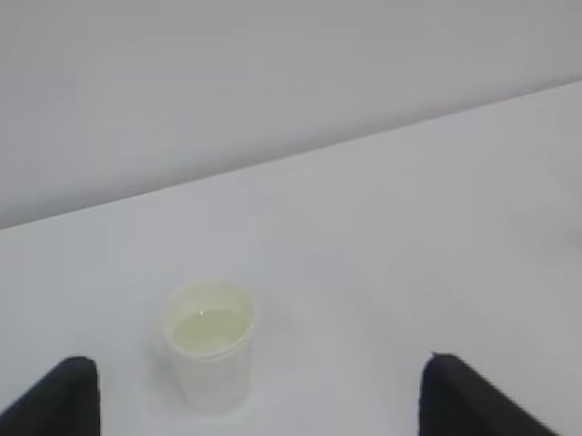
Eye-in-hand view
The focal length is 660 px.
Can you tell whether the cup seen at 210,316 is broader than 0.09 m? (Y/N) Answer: N
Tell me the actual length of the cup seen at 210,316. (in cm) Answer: 9.9
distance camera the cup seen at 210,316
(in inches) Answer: 19.3
